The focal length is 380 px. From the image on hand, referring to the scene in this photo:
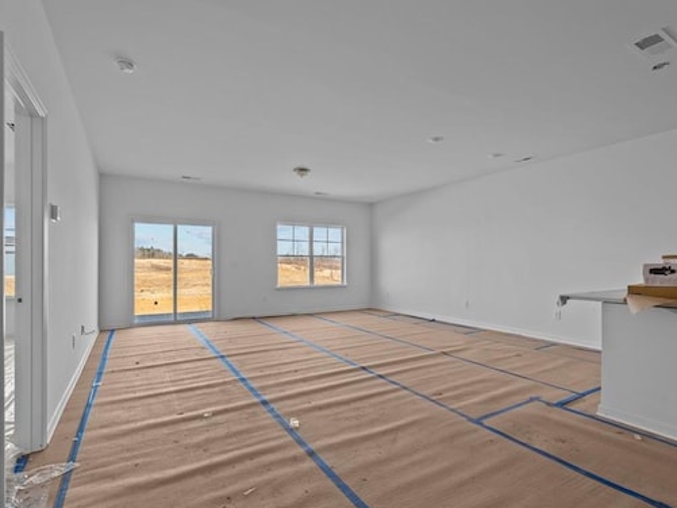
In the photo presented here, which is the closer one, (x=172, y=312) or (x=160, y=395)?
(x=160, y=395)

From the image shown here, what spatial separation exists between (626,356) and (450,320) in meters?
4.46

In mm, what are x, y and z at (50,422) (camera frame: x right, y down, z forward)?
(-1901, 1116, 2614)

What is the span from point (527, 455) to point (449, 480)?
1.95 ft

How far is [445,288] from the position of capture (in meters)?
7.23

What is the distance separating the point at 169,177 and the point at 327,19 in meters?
5.35

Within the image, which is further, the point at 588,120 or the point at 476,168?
the point at 476,168

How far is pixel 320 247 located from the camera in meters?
8.93

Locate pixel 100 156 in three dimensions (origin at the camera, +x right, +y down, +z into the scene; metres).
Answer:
(-3.36, -1.39, 5.56)

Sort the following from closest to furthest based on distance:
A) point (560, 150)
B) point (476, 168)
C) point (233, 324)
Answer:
point (560, 150), point (476, 168), point (233, 324)

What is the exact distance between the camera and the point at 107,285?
671cm

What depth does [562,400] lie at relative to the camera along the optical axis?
3093 millimetres

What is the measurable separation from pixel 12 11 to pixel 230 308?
6.31m

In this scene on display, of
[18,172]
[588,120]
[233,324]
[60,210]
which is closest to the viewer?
[18,172]

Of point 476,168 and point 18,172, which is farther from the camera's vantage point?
point 476,168

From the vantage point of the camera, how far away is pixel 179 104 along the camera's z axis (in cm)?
371

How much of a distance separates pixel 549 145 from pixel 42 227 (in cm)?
525

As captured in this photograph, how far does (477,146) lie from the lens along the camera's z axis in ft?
15.9

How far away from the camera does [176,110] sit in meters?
3.85

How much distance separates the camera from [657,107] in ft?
11.6

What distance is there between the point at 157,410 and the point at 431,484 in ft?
7.23

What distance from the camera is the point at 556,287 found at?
5318mm

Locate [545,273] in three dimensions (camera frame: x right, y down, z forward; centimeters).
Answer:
(307, 29, 546)
